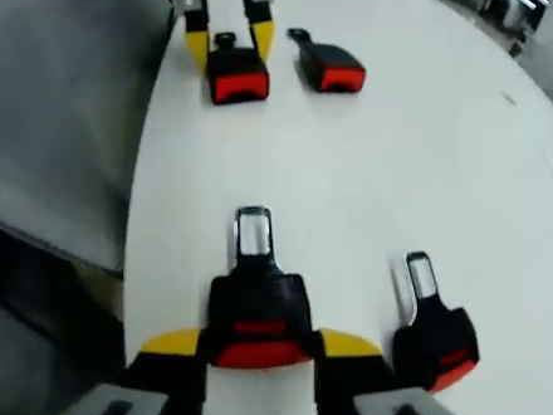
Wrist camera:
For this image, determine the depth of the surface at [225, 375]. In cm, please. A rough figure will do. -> 12 centimetres
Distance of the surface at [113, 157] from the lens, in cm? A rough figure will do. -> 18 centimetres
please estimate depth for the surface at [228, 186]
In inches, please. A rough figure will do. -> 7 inches
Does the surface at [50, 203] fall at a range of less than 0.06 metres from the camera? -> no
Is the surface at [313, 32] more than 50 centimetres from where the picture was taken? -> no
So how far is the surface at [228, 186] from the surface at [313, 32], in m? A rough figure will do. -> 0.29 metres
